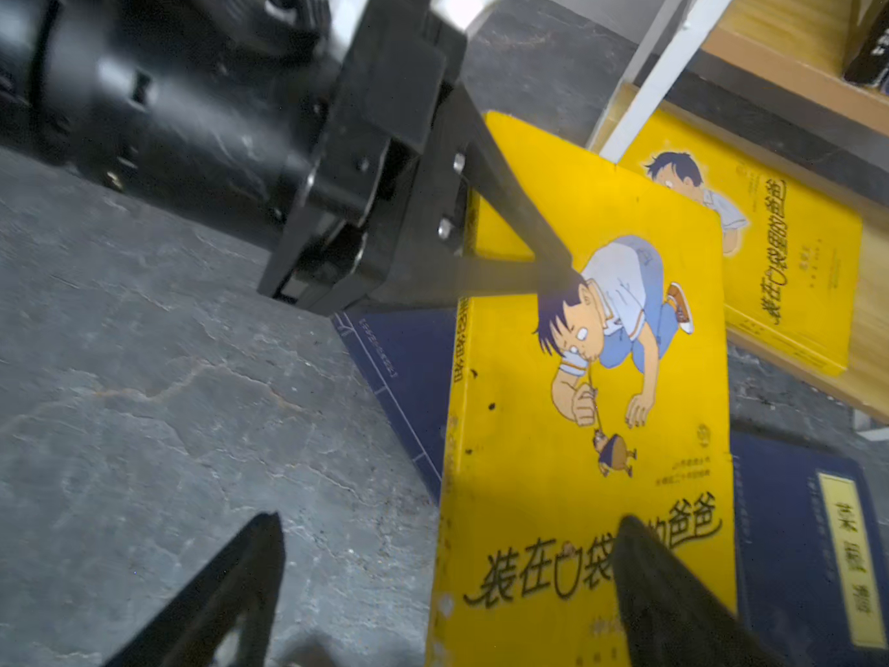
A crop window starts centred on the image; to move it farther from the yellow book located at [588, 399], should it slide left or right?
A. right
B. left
B

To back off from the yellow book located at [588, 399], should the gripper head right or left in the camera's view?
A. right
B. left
B

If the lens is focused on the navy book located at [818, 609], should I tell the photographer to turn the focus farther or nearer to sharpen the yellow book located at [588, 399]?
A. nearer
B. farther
A

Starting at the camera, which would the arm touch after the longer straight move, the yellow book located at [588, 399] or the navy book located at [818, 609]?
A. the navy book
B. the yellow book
A

